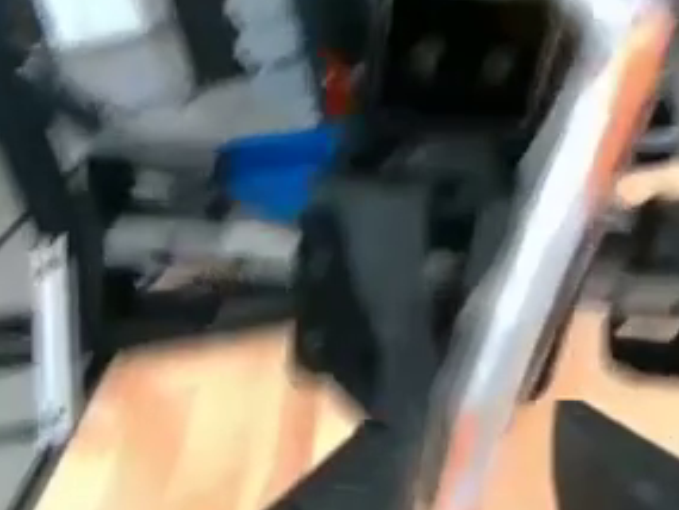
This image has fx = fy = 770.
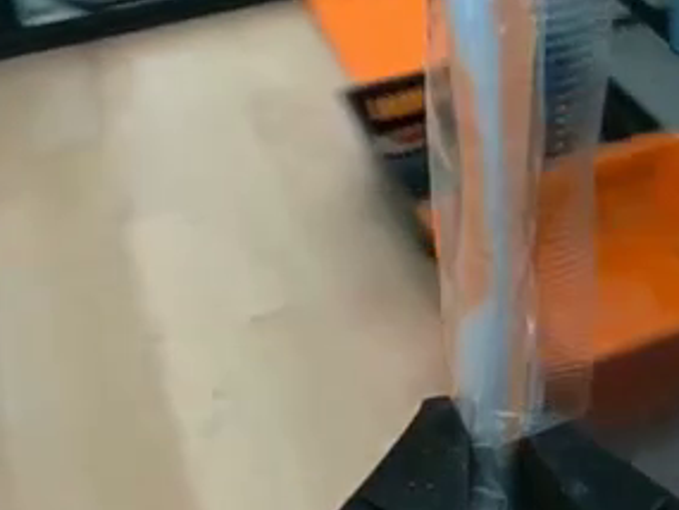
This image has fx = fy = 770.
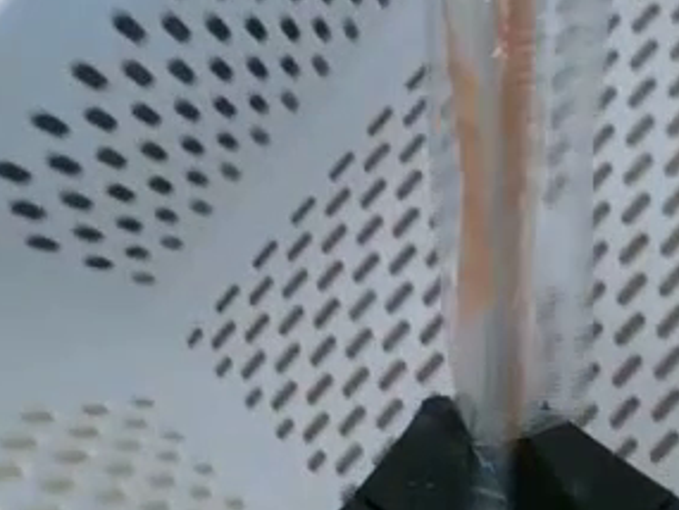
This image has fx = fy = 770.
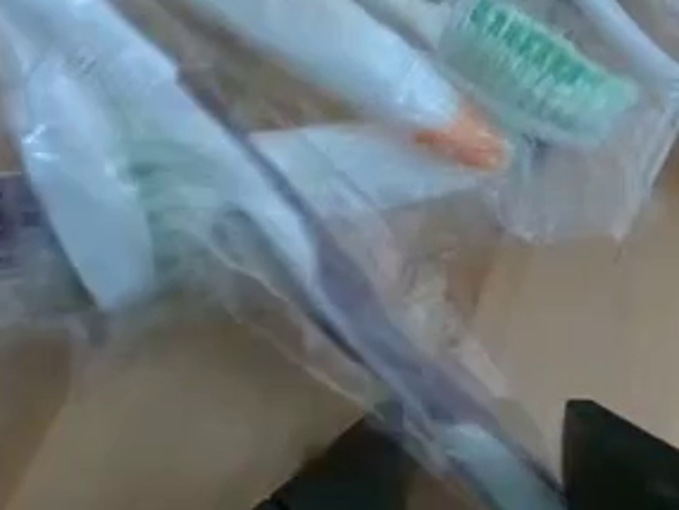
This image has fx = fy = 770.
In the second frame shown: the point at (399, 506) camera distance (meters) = 0.070
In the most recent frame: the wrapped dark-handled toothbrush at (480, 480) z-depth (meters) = 0.107
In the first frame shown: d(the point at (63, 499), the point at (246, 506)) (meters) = 0.128
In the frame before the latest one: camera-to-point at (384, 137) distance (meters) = 0.183
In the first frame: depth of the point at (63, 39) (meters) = 5.046
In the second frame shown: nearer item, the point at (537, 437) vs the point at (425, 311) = point at (537, 437)
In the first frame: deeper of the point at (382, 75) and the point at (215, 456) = point at (215, 456)
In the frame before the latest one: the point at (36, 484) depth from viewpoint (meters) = 0.135
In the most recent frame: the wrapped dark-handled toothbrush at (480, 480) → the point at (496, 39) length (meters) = 0.064
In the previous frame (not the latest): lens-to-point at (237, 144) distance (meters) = 0.174
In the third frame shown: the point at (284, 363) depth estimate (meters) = 0.180
